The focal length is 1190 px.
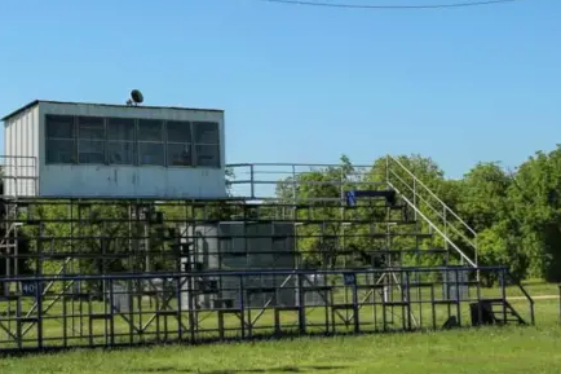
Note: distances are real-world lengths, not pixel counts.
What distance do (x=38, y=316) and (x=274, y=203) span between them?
1081 centimetres

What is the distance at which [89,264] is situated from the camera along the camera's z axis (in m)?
48.0

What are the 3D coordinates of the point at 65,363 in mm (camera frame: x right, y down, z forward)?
(-3611, 2958, 20049)

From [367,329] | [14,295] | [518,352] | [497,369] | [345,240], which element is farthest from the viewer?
[345,240]

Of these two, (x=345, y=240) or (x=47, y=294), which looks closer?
(x=47, y=294)

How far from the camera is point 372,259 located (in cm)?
3613

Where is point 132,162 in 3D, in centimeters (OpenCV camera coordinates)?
(-384, -62, 3092)

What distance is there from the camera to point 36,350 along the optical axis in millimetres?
22407

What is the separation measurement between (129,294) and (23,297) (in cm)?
217

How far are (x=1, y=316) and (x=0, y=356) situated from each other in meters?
1.82

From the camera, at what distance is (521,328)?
27.7m

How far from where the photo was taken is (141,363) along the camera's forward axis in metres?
19.9

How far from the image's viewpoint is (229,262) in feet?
108

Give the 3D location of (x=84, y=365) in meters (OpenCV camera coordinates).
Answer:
(-3.20, 2.92, 19.57)

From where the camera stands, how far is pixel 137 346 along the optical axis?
23.6 m

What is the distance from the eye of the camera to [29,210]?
30.3 m

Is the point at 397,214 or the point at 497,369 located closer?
the point at 497,369

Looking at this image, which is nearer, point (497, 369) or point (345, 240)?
point (497, 369)

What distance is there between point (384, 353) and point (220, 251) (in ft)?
34.1

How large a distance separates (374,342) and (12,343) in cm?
823

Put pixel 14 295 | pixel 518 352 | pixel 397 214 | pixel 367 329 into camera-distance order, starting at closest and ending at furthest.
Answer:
pixel 518 352 < pixel 14 295 < pixel 367 329 < pixel 397 214

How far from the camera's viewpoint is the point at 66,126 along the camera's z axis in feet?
98.4

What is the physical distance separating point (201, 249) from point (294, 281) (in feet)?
8.90
